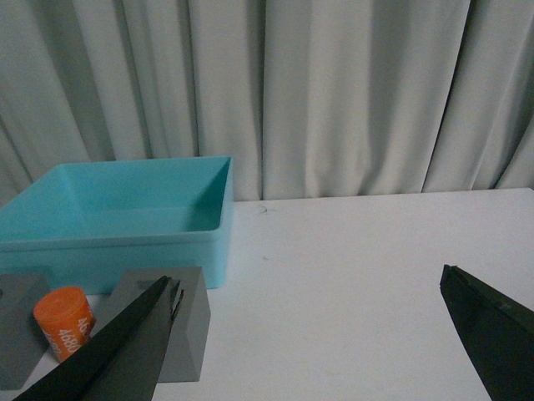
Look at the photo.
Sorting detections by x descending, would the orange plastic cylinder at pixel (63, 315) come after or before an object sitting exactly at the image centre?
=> After
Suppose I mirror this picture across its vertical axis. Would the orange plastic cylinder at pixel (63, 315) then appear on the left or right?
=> Right
